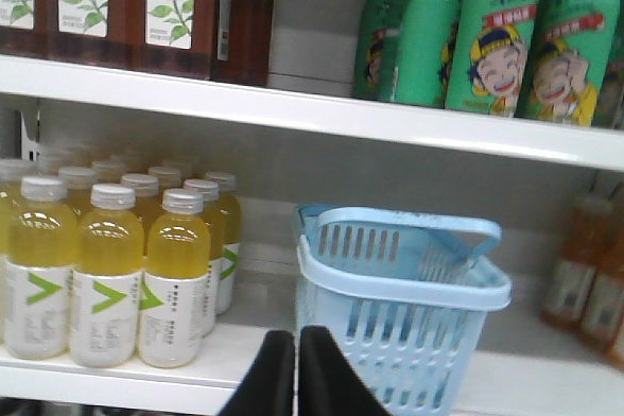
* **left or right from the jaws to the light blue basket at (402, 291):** right
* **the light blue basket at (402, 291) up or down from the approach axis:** down
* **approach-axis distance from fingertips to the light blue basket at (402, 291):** 30.3 centimetres
